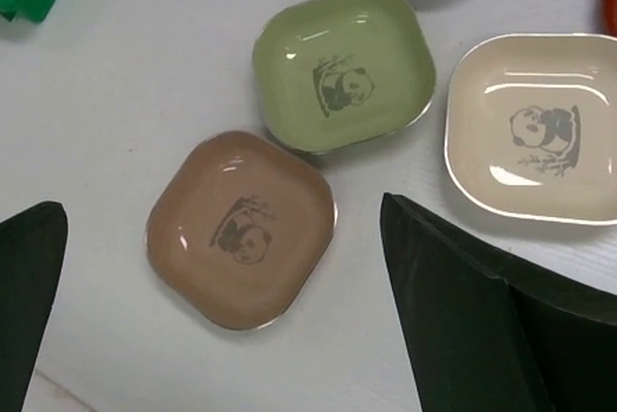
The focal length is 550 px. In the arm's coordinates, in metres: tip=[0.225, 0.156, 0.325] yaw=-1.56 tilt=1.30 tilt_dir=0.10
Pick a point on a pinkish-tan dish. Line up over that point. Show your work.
Pinkish-tan dish: at (241, 226)
Going straight down, the gripper lands at: (363, 316)
Error right in the picture ≈ -0.096 m
Error up in the picture ≈ 0.078 m
Picture right, in the arm's axes = (cos(yaw), sin(yaw)) = (cos(-1.56), sin(-1.56)) = (0.011, -1.000)
Picture up, in the arm's axes = (-sin(yaw), cos(yaw)) = (1.000, 0.011)
Move = error right × picture right + error up × picture up = -0.096 × (0.011, -1.000) + 0.078 × (1.000, 0.011) = (0.077, 0.097) m
New position = tip + move = (0.225, 0.156) + (0.077, 0.097) = (0.302, 0.253) m
Distance to move = √(0.077² + 0.097²) = 0.124 m
Already lined up (within 0.02 m)? 0.124 ≥ 0.02, so no
